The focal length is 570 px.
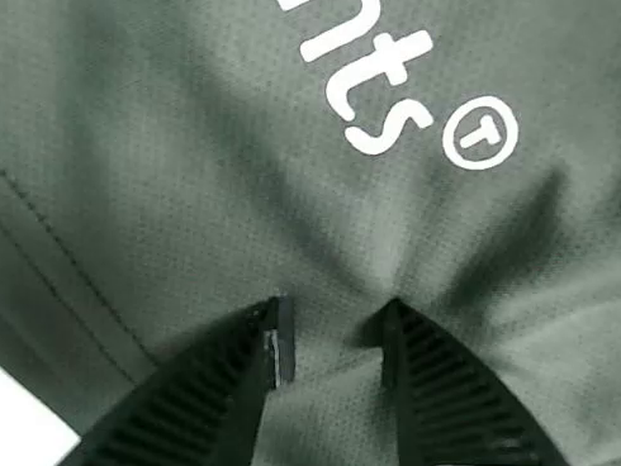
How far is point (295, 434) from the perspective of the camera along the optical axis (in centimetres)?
14.0

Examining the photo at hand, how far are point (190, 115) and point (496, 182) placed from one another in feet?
0.204

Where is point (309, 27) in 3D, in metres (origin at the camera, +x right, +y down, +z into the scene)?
(0.000, -0.036, 0.100)

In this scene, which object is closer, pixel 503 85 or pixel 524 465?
pixel 524 465

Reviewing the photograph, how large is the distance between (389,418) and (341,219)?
53 mm

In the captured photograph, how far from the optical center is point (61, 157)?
10.8 centimetres

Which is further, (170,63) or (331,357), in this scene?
(331,357)

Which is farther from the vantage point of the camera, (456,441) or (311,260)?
(311,260)

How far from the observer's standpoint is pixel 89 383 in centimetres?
12.8

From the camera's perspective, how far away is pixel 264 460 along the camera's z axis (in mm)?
141

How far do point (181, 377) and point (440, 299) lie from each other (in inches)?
2.39

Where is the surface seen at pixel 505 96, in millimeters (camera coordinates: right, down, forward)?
(37, -26, 110)

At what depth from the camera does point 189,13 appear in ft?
0.318

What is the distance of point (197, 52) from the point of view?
10.0 cm

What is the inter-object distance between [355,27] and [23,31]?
0.057 metres

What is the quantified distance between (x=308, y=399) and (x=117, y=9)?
0.303 feet

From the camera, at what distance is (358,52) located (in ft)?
0.340

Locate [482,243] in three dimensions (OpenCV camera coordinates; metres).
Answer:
(0.036, 0.002, 0.123)

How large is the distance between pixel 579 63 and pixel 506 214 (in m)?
0.032

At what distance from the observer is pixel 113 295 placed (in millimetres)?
120

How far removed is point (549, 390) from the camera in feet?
0.451
